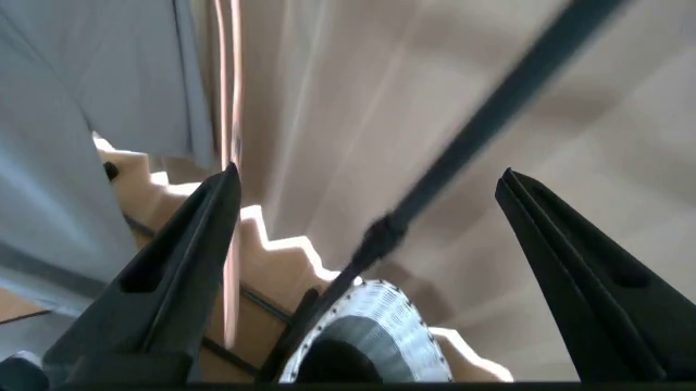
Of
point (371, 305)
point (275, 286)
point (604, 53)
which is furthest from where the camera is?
point (275, 286)

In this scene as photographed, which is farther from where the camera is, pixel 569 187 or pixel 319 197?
pixel 319 197

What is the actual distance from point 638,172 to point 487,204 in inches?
8.45

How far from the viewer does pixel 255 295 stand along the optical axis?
3.071 ft

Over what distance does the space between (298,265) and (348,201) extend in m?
0.321

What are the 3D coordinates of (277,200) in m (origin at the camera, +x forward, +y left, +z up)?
(0.883, 0.174, -0.007)

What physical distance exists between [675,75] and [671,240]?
300mm

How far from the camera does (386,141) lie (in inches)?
22.75

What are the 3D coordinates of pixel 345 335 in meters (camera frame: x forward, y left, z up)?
(0.761, 0.004, -0.298)

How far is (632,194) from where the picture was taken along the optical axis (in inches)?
19.09

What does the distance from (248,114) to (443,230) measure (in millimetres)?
449

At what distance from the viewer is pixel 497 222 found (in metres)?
0.638

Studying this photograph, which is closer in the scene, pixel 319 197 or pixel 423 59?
pixel 423 59

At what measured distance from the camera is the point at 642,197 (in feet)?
1.582

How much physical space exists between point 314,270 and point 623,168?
2.467ft

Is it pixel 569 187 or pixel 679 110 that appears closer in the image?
pixel 679 110

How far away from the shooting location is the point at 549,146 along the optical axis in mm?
473

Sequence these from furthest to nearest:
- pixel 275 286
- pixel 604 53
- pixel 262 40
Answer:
pixel 275 286, pixel 262 40, pixel 604 53

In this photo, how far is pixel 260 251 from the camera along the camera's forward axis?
97.6 cm

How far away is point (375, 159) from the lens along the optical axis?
2.043ft

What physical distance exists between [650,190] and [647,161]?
0.193ft

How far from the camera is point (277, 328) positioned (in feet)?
3.029

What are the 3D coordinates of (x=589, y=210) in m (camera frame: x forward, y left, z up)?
(0.532, -0.370, -0.019)
